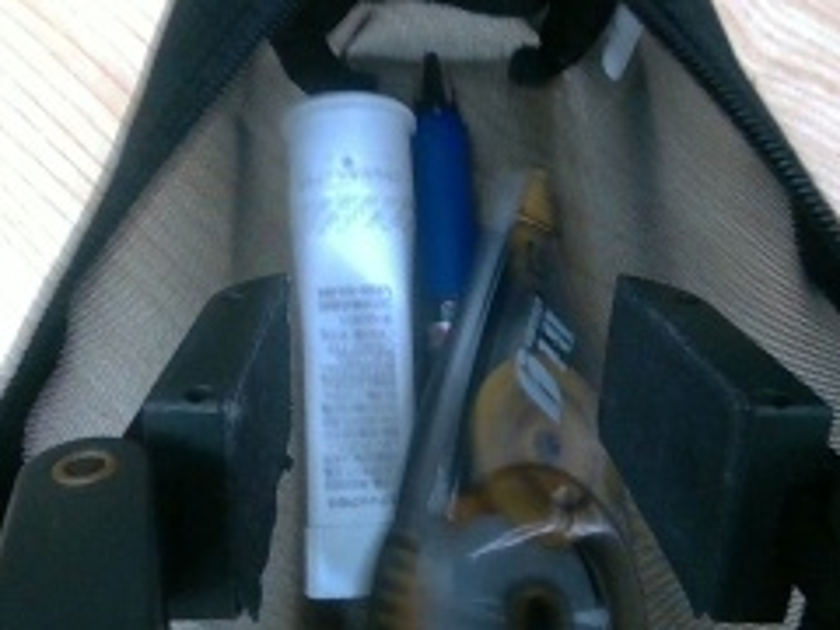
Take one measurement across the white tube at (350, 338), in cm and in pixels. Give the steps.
True span ≈ 9.1 cm
Endpoints: (350, 89), (350, 600)
Span in pixels = 600 - 89 = 511 px
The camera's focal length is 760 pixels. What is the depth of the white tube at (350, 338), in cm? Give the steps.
Depth = focal length · true span / span in pixels = 760 · 9.1 / 511 = 13.5 cm
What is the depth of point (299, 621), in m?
0.128
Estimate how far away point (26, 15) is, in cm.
18.1
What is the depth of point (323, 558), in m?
0.128
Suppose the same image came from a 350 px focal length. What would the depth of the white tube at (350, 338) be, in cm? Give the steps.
Depth = focal length · true span / span in pixels = 350 · 9.1 / 511 = 6.2 cm
